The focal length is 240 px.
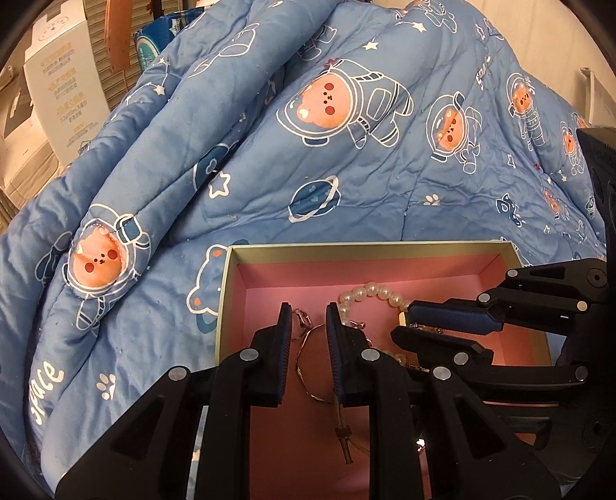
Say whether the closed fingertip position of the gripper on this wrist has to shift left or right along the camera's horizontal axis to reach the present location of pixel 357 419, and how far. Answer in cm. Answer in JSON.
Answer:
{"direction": "right", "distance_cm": 3.0}

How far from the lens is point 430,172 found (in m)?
0.21

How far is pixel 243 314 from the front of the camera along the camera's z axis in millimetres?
138

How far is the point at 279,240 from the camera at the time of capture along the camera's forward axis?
17.6 centimetres

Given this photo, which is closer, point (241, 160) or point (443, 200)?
point (241, 160)

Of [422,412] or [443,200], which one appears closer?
[422,412]

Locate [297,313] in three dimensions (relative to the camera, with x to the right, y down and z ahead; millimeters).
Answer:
(-6, 41, 146)

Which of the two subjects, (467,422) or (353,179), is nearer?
(467,422)

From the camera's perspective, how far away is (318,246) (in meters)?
0.12

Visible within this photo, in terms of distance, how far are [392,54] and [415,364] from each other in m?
0.23

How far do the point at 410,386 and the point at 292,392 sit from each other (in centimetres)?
7.8

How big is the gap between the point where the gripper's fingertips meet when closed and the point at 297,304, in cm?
2.0

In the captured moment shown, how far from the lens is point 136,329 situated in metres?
0.12

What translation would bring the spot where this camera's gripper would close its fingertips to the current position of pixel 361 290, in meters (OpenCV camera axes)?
(0.036, -0.007, 0.022)

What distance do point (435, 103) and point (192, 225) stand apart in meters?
0.25

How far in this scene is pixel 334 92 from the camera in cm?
14.7

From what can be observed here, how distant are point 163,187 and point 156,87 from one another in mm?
133

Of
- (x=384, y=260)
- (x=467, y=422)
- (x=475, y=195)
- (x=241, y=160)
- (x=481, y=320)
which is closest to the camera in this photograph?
(x=467, y=422)

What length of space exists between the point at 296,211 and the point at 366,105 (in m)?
0.10

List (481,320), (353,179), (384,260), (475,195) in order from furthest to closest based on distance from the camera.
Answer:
(475,195)
(353,179)
(384,260)
(481,320)

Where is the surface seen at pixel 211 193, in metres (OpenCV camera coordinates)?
(-0.073, -0.042, 0.166)

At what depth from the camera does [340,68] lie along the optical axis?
144mm

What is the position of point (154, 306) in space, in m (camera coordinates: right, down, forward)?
(-0.103, 0.040, 0.133)

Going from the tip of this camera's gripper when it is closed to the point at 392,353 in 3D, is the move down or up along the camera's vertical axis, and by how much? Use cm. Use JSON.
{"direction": "down", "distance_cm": 3.2}

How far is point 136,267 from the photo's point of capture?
13.0 centimetres

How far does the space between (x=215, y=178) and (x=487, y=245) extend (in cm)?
20.6

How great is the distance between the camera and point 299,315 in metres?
0.14
